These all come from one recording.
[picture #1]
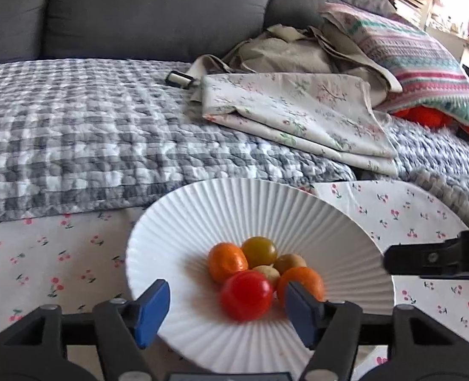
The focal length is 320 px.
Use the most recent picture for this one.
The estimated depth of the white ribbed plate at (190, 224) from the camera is 27 cm.
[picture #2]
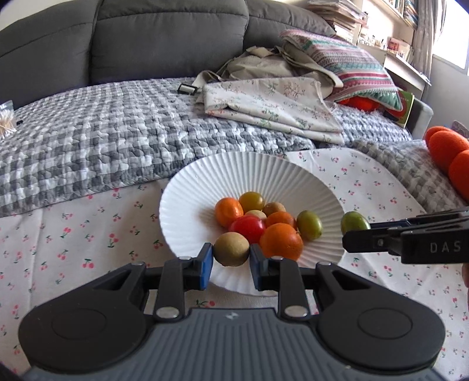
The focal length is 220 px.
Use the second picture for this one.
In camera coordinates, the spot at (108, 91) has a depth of 51 cm.
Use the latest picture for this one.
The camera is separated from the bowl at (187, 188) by 26 cm.
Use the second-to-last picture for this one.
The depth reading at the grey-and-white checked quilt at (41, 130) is 30 cm.
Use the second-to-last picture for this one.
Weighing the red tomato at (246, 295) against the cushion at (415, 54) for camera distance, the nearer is the red tomato.
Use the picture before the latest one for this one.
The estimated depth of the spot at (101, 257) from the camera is 25 cm.
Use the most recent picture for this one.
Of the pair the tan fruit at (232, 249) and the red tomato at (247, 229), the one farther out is the red tomato.
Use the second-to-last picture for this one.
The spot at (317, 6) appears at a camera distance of 82 cm.
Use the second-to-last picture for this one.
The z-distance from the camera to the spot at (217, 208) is 30 cm.
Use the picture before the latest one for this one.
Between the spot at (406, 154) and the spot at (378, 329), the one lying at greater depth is the spot at (406, 154).
